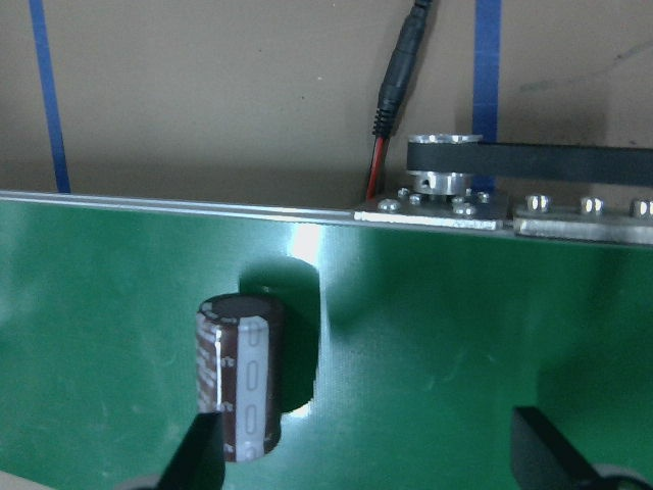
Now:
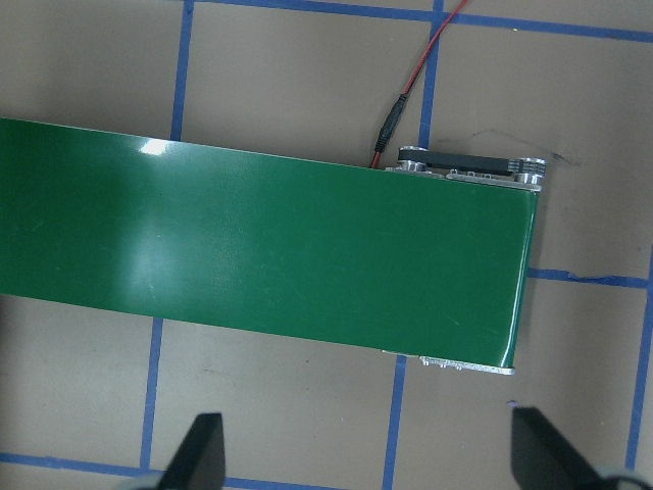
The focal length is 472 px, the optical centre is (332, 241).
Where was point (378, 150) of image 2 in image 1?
[379, 135]
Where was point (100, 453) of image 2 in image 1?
out of view
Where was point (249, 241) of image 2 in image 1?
[120, 370]
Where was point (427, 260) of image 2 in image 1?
[476, 429]
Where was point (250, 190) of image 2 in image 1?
[100, 277]
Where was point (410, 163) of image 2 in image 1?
[434, 179]
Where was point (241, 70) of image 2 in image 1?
[120, 17]
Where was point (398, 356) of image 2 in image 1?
out of view
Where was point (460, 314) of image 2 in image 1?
out of view
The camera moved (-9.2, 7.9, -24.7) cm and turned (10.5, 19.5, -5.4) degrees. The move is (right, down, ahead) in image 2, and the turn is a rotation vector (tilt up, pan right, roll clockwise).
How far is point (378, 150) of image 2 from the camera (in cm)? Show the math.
Match in image 1: (379, 135)
Lens distortion: small
With the camera's turn undone = (379, 135) rotated by (-10.5, -19.5, 5.4) degrees = (222, 220)
Parallax in x = 222 - 378 = -156 px
Pixels from centre = 222 - 332 = -110 px
Depth = (focal length * move right - pixels from centre * move ahead) / parallax = (472 * (-9.2) - (-110) * (-24.7)) / (-156) = (-4342.4 - 2717) / (-156) = -7059.4 / (-156) = 45.3 cm
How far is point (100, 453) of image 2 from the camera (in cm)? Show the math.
Match in image 1: out of view, so can't triangulate
Estimated depth: about 47.7 cm
